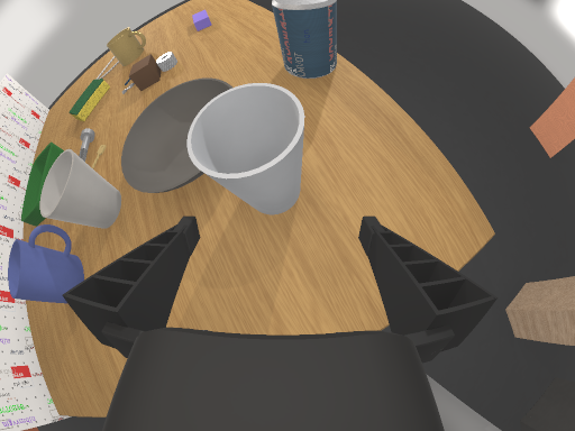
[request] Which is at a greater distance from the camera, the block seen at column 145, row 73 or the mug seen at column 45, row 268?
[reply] the block
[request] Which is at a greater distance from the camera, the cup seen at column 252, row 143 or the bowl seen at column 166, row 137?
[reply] the bowl
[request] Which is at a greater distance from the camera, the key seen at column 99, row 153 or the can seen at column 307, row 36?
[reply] the key
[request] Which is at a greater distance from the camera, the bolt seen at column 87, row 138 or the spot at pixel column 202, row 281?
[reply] the bolt seen at column 87, row 138
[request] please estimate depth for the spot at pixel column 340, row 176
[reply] roughly 22cm
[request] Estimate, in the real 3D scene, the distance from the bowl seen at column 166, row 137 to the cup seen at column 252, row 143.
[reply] roughly 16cm
